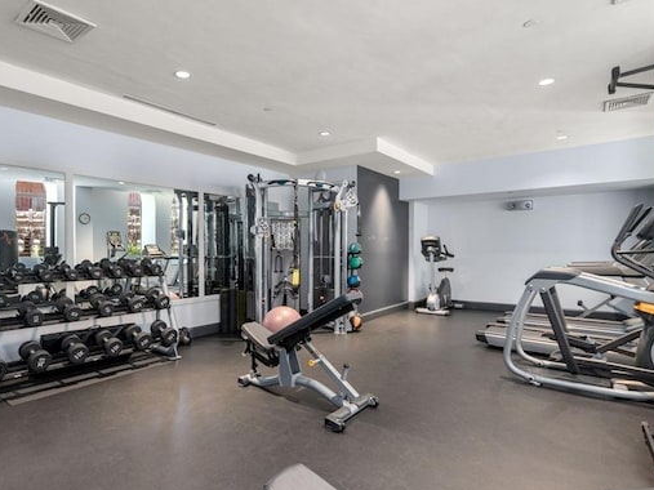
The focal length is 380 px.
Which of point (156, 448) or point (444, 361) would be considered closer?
point (156, 448)

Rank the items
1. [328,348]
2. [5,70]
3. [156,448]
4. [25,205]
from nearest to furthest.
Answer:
[156,448], [5,70], [25,205], [328,348]

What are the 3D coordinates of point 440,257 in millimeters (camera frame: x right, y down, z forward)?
(2313, 261, 8025)

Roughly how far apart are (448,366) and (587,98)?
10.7 ft

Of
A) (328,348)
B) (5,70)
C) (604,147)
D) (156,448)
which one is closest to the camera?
(156,448)

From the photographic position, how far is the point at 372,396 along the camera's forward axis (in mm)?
3168

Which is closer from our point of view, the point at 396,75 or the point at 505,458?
the point at 505,458

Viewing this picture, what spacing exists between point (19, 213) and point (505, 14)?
4.71 m

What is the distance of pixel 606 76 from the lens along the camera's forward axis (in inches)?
150

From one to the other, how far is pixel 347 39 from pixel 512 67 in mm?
1593

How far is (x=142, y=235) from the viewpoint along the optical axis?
485 centimetres

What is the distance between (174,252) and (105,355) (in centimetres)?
189

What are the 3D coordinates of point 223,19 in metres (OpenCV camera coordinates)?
(-0.72, -1.56, 2.60)

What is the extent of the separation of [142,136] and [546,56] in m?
4.30

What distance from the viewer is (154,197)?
16.3ft

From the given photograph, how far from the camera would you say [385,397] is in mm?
3326

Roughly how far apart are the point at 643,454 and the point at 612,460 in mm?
253

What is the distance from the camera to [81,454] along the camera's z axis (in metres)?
2.24

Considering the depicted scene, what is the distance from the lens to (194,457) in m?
2.27

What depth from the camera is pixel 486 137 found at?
5702mm

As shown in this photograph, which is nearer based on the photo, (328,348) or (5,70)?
(5,70)

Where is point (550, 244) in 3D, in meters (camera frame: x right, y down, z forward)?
(4.24, 0.00, 7.62)

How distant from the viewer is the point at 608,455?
2.50m
